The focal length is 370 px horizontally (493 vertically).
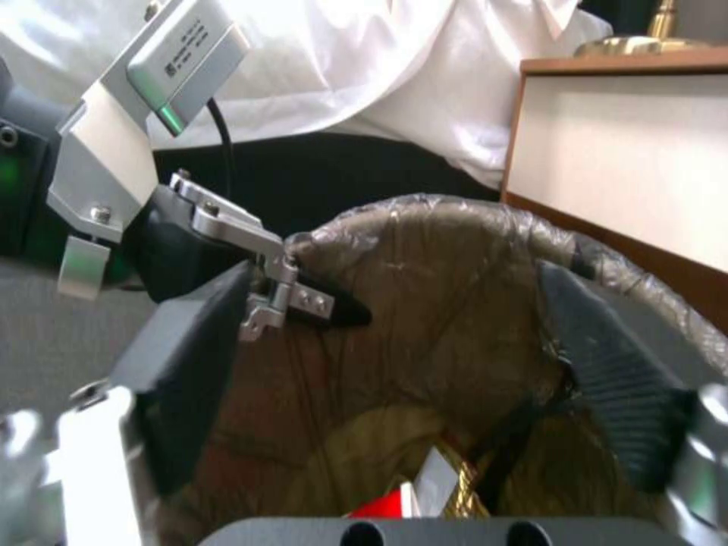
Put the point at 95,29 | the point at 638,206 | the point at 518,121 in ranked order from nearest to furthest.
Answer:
the point at 95,29 → the point at 638,206 → the point at 518,121

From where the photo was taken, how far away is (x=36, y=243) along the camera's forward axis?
0.170m

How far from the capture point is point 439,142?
1.868ft

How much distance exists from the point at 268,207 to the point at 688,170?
1.568 feet

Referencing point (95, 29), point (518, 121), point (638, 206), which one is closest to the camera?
point (95, 29)

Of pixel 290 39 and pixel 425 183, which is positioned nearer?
pixel 290 39

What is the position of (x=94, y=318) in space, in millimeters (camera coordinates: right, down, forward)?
(-327, 41, 444)

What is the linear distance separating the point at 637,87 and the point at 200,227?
0.470m

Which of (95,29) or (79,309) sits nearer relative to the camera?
(95,29)

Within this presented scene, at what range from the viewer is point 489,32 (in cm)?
55.9

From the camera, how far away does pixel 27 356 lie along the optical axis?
1.425ft

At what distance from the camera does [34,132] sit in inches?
6.20

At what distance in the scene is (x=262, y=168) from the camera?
485mm

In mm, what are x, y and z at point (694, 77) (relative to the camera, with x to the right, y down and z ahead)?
(324, -144, 360)

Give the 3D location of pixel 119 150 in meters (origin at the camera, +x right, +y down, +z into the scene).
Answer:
(-0.123, -0.046, 0.184)

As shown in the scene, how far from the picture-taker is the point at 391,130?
538 mm

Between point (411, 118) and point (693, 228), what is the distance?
34.5cm

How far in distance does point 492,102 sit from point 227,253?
0.520 meters

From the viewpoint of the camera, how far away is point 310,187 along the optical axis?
51.9 cm

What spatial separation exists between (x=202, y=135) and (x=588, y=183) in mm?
478

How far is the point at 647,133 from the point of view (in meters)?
0.404

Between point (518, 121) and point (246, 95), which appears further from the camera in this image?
point (518, 121)

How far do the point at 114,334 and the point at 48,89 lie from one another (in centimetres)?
21.7
